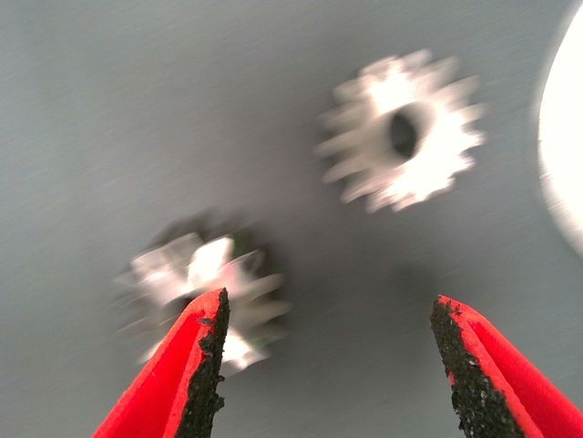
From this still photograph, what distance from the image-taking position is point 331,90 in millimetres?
120

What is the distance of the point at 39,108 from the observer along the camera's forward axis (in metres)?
0.121

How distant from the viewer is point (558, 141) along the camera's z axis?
4.94 inches

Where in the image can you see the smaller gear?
(400, 133)

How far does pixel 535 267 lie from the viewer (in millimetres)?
143

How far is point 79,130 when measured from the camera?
0.123 metres

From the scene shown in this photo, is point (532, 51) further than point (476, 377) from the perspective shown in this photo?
Yes

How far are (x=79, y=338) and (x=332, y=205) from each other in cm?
12.1

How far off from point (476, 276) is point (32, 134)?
176 millimetres

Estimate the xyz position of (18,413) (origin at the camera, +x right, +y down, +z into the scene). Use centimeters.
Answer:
(-12.9, 8.8, 16.3)

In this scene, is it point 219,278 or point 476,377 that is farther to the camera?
point 219,278

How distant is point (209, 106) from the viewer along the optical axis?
0.398 ft

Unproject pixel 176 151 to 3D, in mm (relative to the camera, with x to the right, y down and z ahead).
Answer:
(-43, -26, 126)

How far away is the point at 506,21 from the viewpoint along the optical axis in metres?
0.115

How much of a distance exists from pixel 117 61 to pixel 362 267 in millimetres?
114

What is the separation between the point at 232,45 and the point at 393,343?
0.133 meters

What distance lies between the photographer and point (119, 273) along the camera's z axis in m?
0.140

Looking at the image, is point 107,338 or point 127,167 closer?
point 127,167
